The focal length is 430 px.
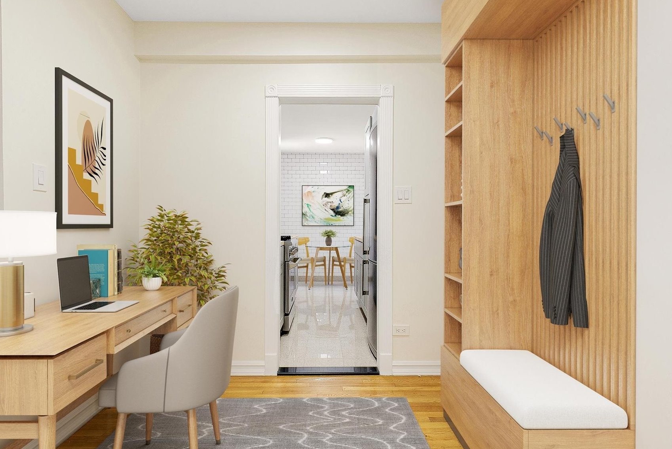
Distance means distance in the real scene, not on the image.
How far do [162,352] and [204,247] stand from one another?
1.65 m

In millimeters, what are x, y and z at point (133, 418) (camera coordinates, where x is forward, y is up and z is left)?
(2658, -1207, 1259)

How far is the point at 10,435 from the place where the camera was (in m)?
1.43

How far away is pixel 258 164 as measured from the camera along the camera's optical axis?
11.5ft

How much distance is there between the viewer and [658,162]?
1.52 meters

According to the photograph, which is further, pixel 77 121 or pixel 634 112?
pixel 77 121

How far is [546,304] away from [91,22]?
10.4 ft

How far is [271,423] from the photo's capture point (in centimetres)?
260

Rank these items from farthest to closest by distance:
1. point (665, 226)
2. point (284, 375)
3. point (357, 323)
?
point (357, 323), point (284, 375), point (665, 226)

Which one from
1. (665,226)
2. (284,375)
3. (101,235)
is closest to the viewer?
(665,226)

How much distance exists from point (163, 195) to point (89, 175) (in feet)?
2.72

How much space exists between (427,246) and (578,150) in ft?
5.35

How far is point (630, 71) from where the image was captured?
1.65 m

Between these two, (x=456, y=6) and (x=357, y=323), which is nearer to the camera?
(x=456, y=6)

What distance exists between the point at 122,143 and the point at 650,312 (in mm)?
3306

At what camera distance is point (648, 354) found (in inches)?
60.8

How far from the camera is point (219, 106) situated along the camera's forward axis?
3517 millimetres

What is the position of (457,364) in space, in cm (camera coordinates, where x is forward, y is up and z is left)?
(244, -79, -69)

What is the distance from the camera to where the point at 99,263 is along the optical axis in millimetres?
2534

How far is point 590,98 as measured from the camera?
194cm

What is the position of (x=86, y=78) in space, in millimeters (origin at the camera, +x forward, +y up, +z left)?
(2702, 907, 1555)

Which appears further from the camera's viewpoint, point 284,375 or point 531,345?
point 284,375

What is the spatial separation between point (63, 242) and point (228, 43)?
195 cm
